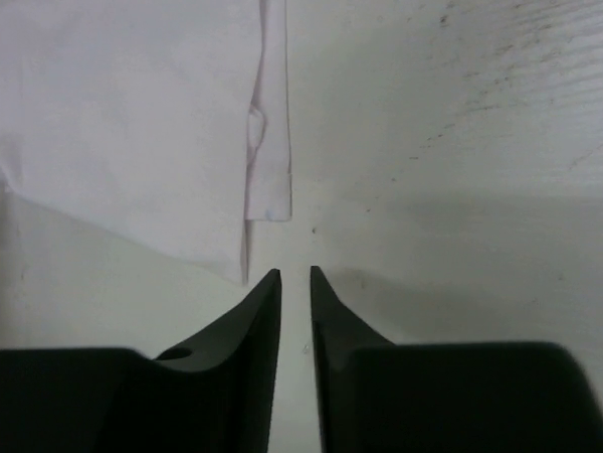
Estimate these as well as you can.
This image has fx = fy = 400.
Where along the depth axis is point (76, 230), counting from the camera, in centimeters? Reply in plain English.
In camera coordinates, point (76, 230) has a depth of 33 centimeters.
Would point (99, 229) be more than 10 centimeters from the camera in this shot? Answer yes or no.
Yes
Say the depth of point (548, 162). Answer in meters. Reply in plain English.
Measured from the camera, point (548, 162) is 0.13 meters away.
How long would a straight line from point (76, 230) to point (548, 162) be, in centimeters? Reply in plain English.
A string stretched from point (76, 230) to point (548, 162) would measure 33 centimeters.
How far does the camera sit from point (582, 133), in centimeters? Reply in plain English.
Measured from the camera, point (582, 133) is 12 centimeters away.
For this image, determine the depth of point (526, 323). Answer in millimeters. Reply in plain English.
From the lens, point (526, 323) is about 137 millimeters away.
